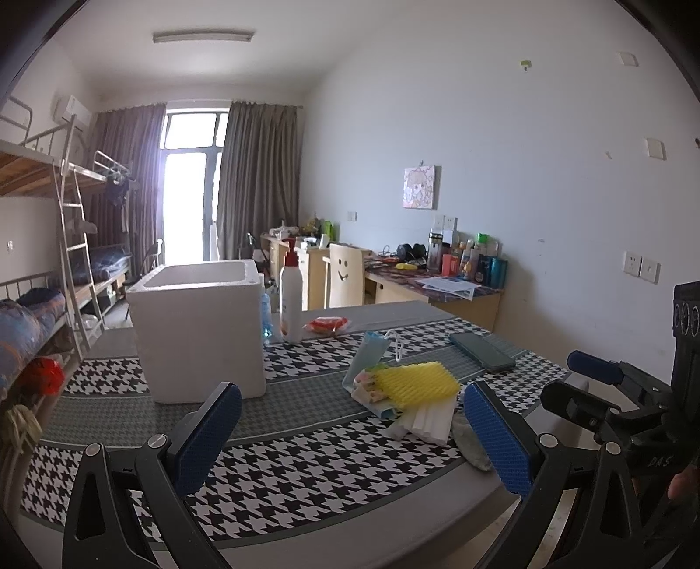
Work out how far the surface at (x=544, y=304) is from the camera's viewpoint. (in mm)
approx. 1029 mm

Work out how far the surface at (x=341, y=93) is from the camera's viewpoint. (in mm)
approx. 2393 mm

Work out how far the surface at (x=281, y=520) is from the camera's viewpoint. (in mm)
approx. 172 mm

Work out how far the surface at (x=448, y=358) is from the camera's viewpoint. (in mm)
approx. 497 mm

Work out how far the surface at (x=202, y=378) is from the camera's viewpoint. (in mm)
approx. 297 mm

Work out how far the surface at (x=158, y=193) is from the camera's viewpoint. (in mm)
approx. 2736 mm

